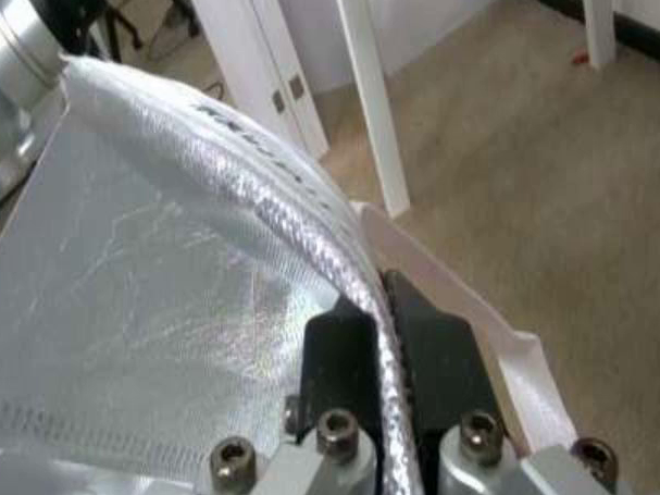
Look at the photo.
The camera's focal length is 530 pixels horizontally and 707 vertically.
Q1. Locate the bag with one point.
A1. (136, 292)

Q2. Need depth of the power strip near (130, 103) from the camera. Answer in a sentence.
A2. I don't see any power strip in this image.

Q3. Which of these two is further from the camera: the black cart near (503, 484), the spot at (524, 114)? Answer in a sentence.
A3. I don't see the black cart anywhere in the frame.

